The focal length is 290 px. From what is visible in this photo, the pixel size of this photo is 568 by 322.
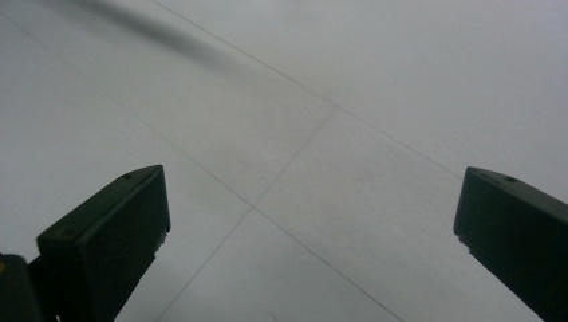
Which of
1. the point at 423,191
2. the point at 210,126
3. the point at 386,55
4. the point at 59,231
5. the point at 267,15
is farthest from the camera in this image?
the point at 267,15

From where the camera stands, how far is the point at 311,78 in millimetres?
217

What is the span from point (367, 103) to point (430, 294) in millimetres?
124

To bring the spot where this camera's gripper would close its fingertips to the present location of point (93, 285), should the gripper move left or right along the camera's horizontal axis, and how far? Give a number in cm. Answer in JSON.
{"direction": "left", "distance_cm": 4.7}

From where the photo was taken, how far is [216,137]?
19.7 centimetres

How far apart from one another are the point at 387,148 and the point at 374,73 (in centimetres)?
6.4

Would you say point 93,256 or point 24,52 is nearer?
point 93,256

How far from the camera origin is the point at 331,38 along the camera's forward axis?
235 mm

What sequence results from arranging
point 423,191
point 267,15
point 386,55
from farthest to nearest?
point 267,15 > point 386,55 > point 423,191

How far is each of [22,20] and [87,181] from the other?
181mm

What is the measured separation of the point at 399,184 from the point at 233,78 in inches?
5.47

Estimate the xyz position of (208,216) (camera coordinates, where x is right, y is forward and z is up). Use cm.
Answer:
(-4.4, 17.3, -3.3)

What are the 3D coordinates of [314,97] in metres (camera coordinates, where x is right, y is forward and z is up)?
(0.023, 0.209, 0.046)

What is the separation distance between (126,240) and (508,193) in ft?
0.316

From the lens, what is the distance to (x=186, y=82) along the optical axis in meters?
0.218

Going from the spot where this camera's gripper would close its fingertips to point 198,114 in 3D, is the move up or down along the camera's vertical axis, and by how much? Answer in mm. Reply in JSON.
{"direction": "up", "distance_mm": 41}

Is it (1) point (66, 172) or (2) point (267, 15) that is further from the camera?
(2) point (267, 15)

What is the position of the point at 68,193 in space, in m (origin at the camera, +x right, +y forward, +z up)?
(-0.135, 0.182, -0.020)

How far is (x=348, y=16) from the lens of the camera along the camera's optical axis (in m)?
0.245

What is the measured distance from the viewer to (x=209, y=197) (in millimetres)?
178

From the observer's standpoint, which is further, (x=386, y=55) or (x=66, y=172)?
(x=386, y=55)

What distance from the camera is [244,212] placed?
17.4 cm

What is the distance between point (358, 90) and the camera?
0.691ft

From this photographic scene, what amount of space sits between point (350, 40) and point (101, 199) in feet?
0.713

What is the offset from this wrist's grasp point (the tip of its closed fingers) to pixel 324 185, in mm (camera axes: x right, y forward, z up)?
(17, 67, -7)

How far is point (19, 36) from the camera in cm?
24.3

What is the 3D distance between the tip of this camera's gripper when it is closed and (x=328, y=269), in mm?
71
